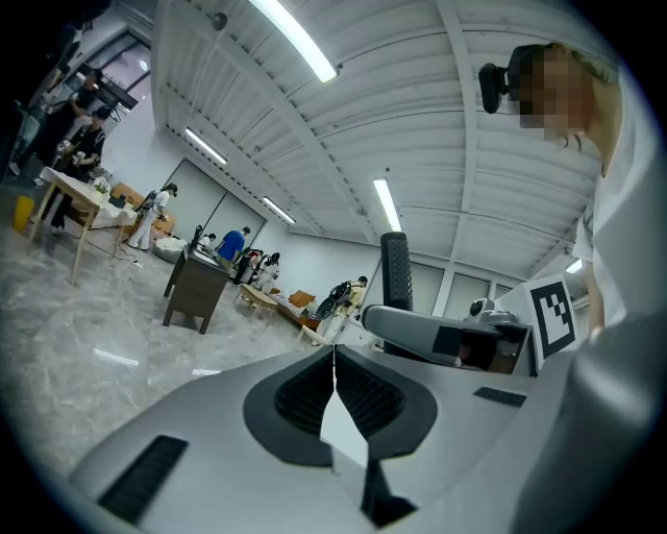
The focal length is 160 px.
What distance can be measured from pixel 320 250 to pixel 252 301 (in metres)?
2.593

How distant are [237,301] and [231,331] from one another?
1481mm

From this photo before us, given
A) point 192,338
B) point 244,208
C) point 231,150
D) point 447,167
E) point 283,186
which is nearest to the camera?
point 192,338

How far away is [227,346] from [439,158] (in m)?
3.259

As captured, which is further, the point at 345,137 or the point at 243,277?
the point at 243,277

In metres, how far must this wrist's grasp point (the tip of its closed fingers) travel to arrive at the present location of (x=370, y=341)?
3.081

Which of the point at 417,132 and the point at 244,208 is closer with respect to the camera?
the point at 417,132

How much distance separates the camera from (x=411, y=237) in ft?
10.625

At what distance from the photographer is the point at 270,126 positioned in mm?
1919

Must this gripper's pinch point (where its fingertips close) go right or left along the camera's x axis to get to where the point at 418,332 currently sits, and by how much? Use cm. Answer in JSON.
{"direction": "right", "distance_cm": 5.2}

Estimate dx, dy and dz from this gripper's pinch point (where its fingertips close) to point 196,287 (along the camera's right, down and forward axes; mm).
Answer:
(-1330, 136, 1133)

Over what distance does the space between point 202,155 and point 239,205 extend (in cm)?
192.8

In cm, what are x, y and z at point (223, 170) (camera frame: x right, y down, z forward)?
(-313.7, -280.9, 356.6)

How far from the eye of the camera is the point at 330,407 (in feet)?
2.448

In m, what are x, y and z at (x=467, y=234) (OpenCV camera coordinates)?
(2.347, -0.588, 2.214)

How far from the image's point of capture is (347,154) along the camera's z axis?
2017 millimetres

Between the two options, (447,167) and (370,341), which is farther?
(370,341)

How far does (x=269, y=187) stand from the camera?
346.6cm

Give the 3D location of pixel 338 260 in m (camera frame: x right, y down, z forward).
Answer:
(0.165, -0.223, 4.583)

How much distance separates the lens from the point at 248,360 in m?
1.441

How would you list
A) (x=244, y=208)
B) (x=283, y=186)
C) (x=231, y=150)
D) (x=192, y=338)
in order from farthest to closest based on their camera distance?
(x=244, y=208) → (x=283, y=186) → (x=231, y=150) → (x=192, y=338)

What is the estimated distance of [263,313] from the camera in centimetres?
332.4

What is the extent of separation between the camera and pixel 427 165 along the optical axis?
1594 millimetres

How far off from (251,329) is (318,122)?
10.377 ft

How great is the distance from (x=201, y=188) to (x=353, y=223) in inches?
179.60

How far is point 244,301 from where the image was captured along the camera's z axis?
3.422 meters

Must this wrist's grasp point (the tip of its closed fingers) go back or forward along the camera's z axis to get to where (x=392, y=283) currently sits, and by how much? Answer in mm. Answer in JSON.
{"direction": "forward", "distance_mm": 29}
